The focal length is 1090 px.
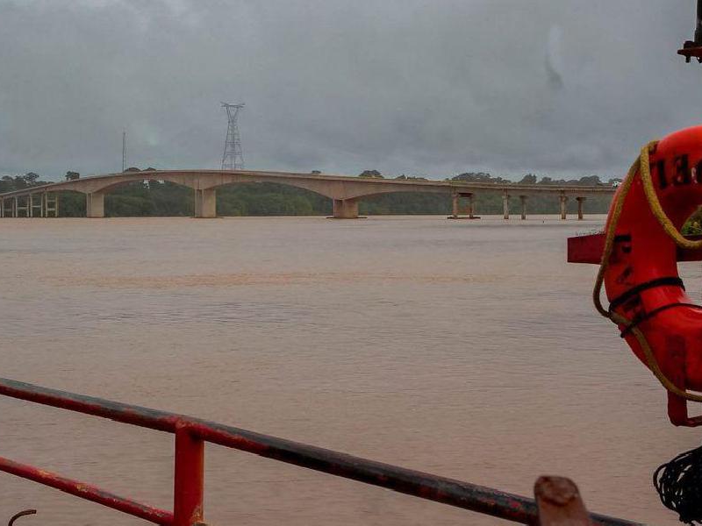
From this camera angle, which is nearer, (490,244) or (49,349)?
(49,349)

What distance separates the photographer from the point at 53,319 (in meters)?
22.2

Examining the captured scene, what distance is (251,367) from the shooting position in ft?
51.7

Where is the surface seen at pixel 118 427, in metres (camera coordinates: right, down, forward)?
(-2.36, 1.67, 11.01)

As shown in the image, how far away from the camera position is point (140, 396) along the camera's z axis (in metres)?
13.5

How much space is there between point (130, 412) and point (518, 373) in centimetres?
1234

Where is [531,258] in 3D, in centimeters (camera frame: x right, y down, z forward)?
(774, -21, 4725)

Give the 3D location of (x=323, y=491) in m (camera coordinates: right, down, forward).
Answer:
(-0.23, 1.87, 8.91)

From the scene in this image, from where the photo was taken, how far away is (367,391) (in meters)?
13.9

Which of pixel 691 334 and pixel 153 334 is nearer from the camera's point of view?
pixel 691 334

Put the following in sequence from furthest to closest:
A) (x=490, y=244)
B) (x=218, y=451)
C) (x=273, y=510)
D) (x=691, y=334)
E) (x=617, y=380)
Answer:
1. (x=490, y=244)
2. (x=617, y=380)
3. (x=218, y=451)
4. (x=273, y=510)
5. (x=691, y=334)

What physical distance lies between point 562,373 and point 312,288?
52.3 feet

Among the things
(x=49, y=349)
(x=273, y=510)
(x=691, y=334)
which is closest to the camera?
(x=691, y=334)

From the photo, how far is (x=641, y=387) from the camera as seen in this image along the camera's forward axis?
14.3 m

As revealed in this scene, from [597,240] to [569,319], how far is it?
59.9 ft

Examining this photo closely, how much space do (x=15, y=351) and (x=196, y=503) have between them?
14634 millimetres

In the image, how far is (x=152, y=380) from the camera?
48.3 feet

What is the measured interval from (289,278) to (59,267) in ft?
34.0

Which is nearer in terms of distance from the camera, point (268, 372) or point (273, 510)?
point (273, 510)

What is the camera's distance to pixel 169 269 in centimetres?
3963

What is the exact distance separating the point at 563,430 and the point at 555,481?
988 cm

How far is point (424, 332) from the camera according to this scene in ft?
66.2

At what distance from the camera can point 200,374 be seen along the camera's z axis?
49.7 feet
